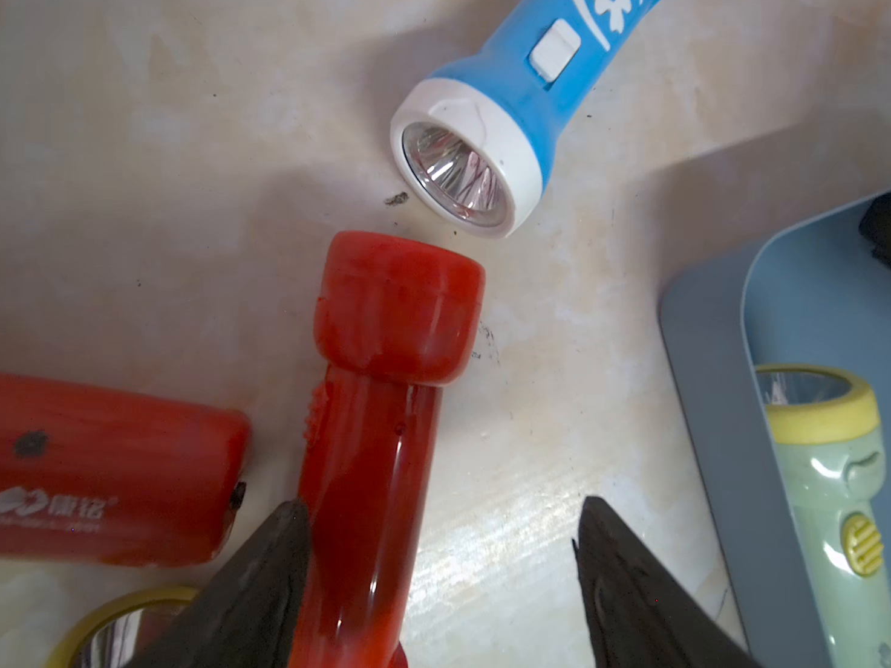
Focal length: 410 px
**Question:** Determine how far the end effector tips are from the red flashlight @ [397, 312].
**Answer:** 4.8cm

**Question:** Determine whether the gripper is lined up with the blue flashlight @ [478, 123] to a tolerance of 4cm.
**Answer:** no

**Question:** I need the approach-axis distance from the fingertips to the blue flashlight @ [478, 123].
**Answer:** 4.3cm

